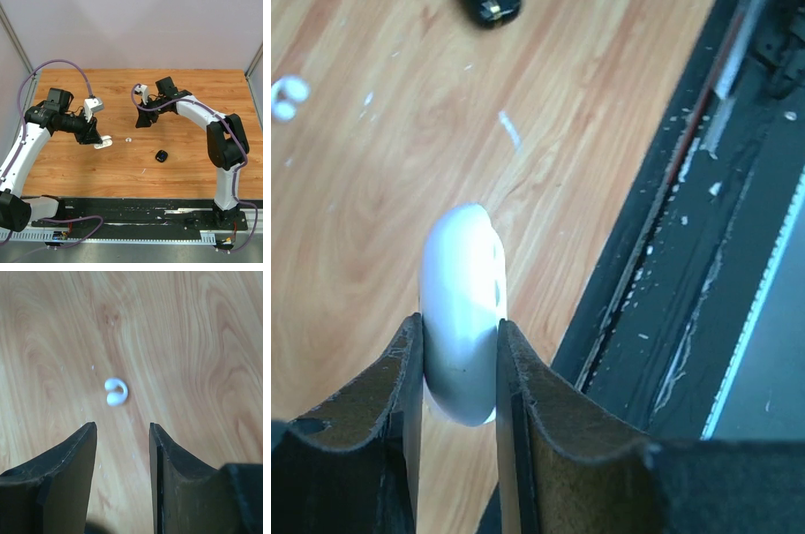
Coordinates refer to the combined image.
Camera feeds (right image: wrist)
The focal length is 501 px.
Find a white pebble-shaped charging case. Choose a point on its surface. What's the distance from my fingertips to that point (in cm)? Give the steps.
Where the fingertips would meet: pixel (462, 328), depth ≈ 14.9 cm
White pebble-shaped charging case: pixel (464, 291), depth ≈ 13.7 cm
Forward = object depth − fingertip depth = 13.7 − 14.9 = -1.2 cm
Right of the fingertips ≈ 0.0 cm
Down from the fingertips ≈ -1.2 cm
Total distance = √(forward² + right² + down²) = √((-1.2)² + 0.0² + (-1.2)²) = 1.7 cm
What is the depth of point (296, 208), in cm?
33.3
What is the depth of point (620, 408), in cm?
40.5
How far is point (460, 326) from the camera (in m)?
0.135
